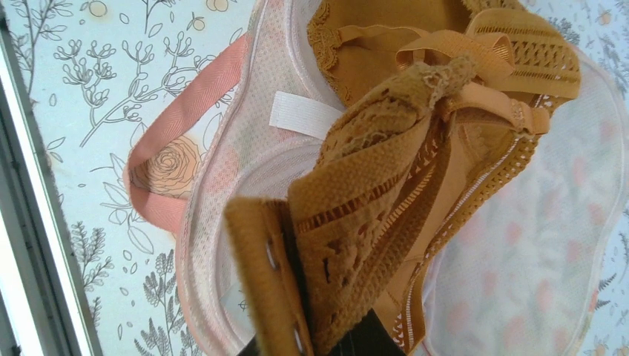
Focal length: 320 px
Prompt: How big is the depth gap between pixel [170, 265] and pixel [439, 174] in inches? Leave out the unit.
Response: 4.2

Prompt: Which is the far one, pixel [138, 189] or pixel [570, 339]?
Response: pixel [570, 339]

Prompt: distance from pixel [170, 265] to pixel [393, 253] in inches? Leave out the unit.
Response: 6.4

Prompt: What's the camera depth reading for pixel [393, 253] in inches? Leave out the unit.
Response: 3.1

